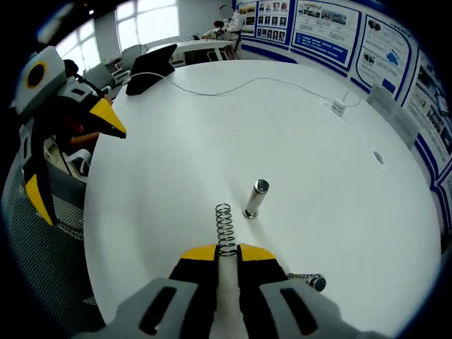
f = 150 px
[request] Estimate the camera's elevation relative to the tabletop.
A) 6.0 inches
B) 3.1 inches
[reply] A
